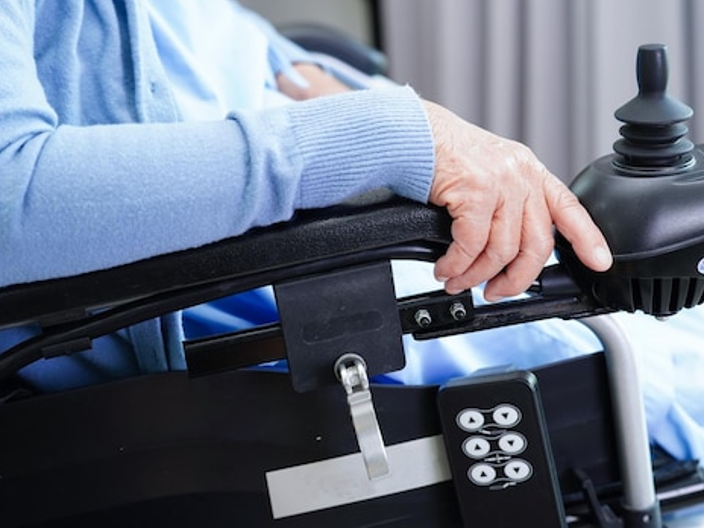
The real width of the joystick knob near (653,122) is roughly 0.038 m.
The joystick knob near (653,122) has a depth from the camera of 0.811 m.
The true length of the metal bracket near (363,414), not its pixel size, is 0.066 m.
